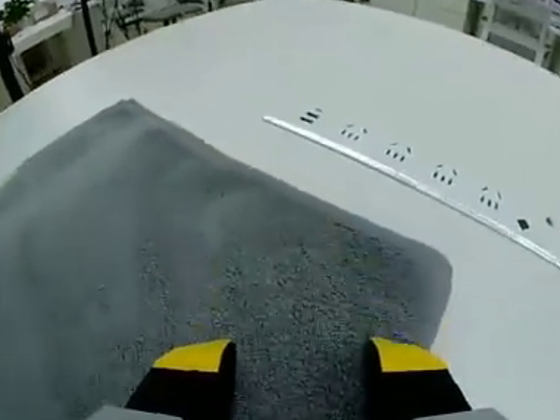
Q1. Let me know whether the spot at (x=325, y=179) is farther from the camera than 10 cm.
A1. Yes

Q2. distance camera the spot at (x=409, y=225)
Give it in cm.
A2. Roughly 19.3 cm

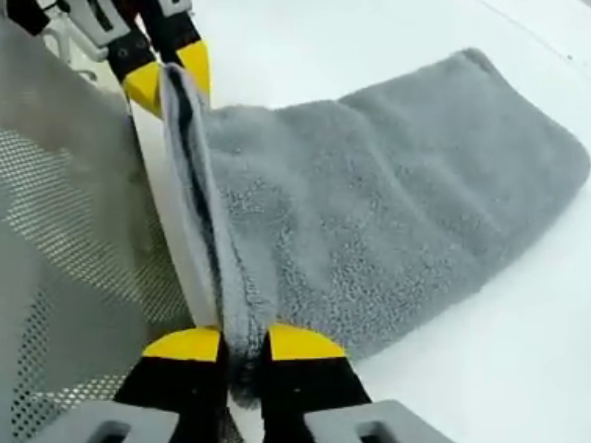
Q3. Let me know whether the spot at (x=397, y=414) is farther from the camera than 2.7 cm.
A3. Yes

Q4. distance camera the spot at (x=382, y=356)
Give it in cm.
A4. Roughly 17.4 cm

